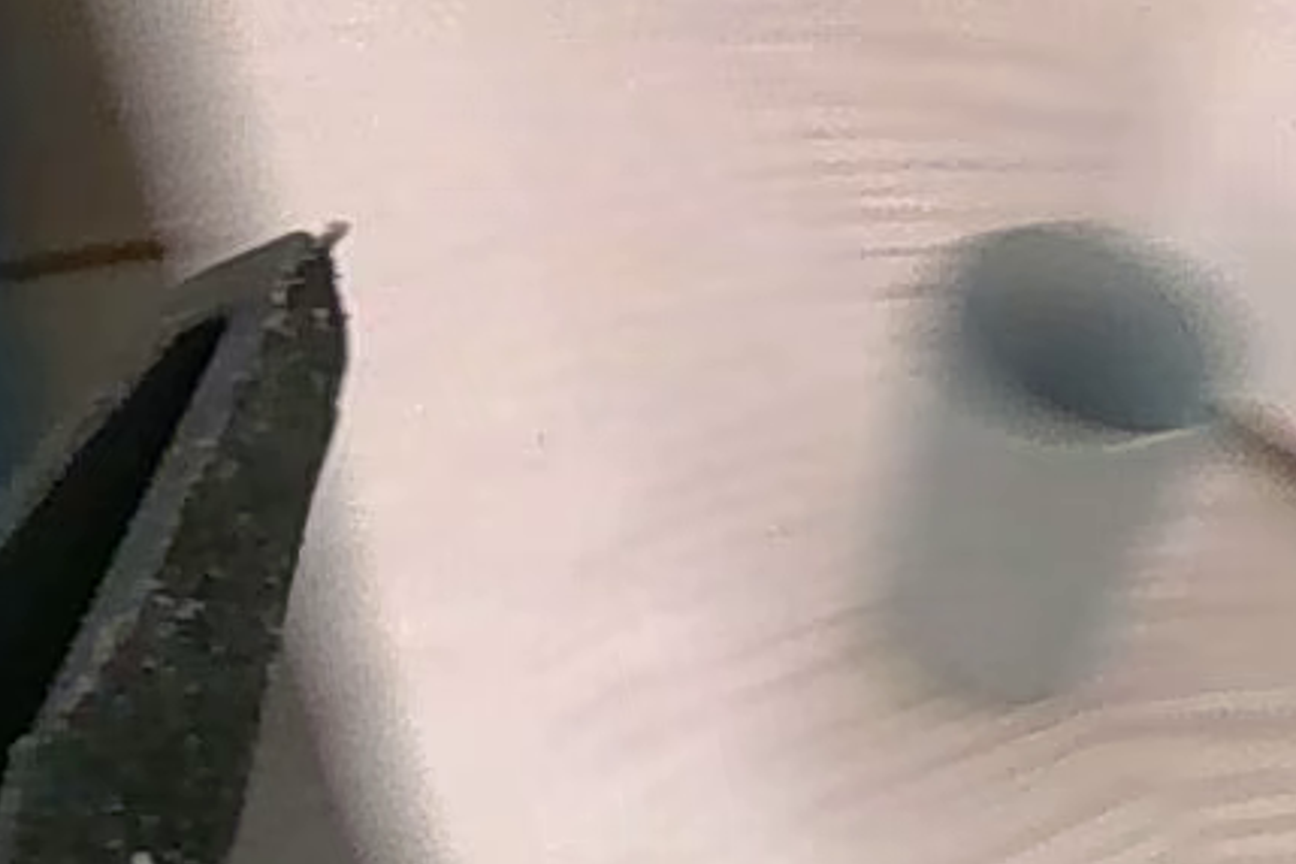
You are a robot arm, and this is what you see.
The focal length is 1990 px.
Would you mind estimating how wide the cup at <1073, 361> is in centimetres? 6.3
Where along the depth axis is the cup at <1073, 361>, counting from the camera in centimetres? 49.1
